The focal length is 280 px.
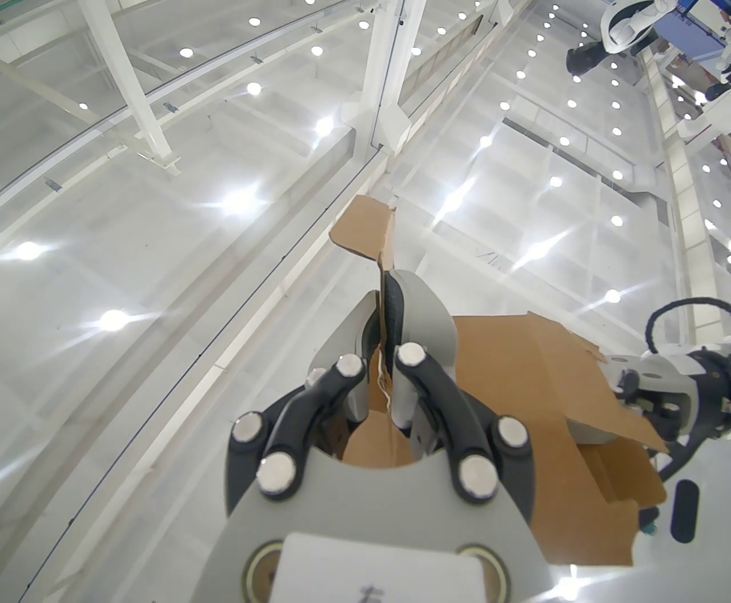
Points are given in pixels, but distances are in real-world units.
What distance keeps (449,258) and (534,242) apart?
5.339 feet

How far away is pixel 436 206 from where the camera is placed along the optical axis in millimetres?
5123

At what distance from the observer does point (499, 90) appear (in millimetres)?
6157

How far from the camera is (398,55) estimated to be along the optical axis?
4445 mm

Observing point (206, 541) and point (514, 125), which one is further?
point (514, 125)

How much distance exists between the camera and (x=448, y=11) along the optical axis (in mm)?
6008

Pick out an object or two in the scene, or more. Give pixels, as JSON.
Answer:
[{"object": "carton", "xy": [514, 365]}]

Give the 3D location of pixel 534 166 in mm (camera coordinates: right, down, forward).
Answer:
(3315, -2407, 5533)

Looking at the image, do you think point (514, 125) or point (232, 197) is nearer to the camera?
point (232, 197)

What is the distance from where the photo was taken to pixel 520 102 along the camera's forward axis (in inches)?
235.97

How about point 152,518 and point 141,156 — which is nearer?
point 152,518

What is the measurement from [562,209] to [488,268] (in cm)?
204.2

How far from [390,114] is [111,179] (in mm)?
4497

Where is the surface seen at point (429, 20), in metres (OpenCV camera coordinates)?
(1.257, -5.923, 5.867)

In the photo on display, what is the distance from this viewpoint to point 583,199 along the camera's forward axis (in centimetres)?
525.8

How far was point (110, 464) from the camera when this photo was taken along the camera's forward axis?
2.911m

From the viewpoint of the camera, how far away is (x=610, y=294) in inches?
180.37

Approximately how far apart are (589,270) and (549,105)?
387.2cm
